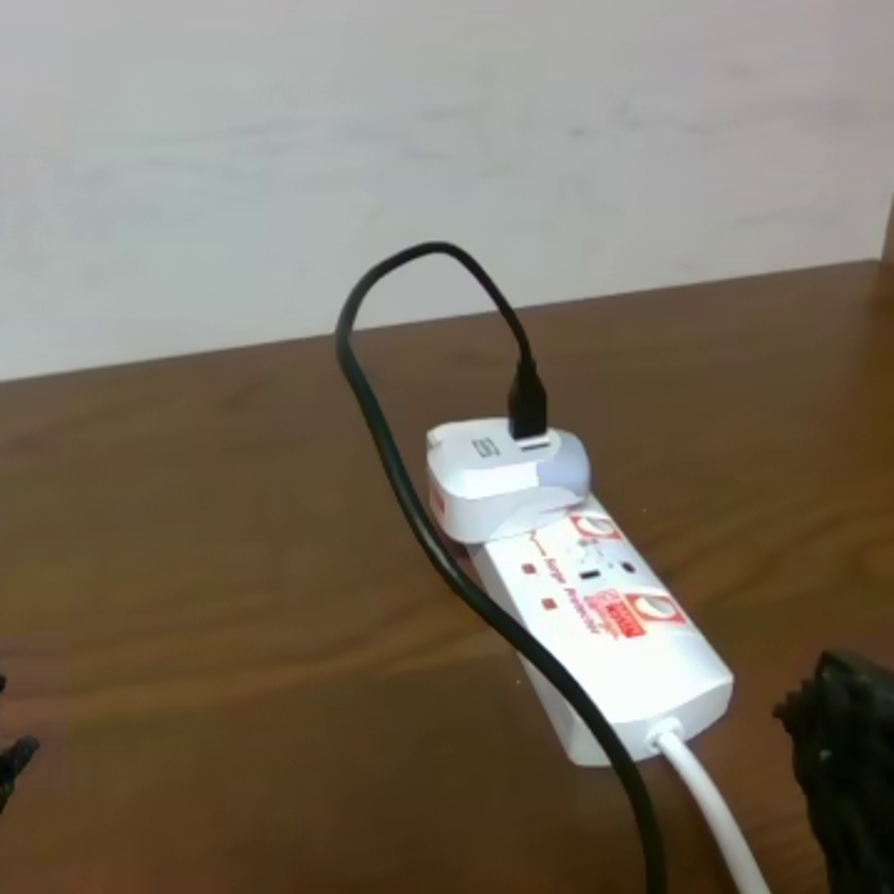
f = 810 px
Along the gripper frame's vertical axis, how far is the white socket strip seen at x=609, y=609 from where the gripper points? Down by 11.6 cm.
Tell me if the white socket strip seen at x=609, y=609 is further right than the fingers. Yep.
